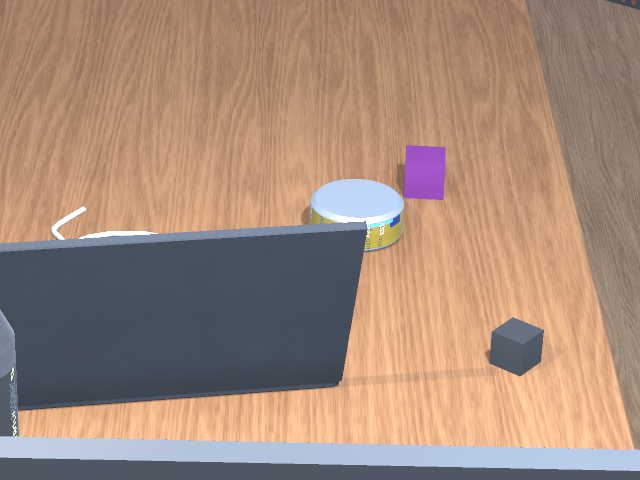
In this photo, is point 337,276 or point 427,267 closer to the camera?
point 337,276

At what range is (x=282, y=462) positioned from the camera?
1.137 m

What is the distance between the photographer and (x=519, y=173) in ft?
6.865

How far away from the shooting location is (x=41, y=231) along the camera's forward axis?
1958mm

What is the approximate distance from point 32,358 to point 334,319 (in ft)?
0.768

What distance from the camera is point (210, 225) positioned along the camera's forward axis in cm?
197.9

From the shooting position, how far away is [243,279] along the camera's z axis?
1.620 metres

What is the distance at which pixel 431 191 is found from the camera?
2.034 meters

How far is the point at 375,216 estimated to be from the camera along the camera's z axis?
1.930 meters

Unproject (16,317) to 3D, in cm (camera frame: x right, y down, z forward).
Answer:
(-22.6, 5.8, 161.0)

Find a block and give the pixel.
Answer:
[516, 346]

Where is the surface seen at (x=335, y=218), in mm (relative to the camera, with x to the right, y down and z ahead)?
(14, -19, 1929)

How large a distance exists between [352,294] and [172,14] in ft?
2.741

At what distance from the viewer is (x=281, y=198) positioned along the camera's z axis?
2.030 meters

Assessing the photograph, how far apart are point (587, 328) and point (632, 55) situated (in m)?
2.194

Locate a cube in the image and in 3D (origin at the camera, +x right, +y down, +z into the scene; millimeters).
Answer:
(424, 172), at (98, -63, 2025)

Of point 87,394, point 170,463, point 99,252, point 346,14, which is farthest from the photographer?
point 346,14

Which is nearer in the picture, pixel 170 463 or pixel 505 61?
pixel 170 463

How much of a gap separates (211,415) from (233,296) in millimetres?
119
